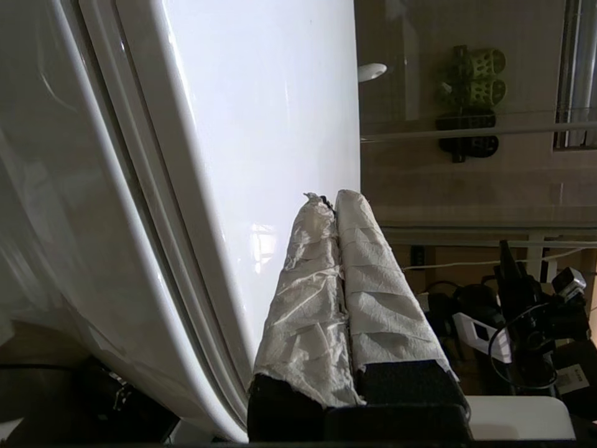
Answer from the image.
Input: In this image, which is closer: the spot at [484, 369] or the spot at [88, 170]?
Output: the spot at [88, 170]
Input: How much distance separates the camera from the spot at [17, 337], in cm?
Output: about 56.1 cm
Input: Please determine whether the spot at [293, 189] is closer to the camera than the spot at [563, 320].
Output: yes
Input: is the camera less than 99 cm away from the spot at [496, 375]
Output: yes
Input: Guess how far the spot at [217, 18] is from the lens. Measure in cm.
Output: about 20.0 cm
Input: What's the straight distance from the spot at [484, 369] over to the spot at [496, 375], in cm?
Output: about 2.2 cm
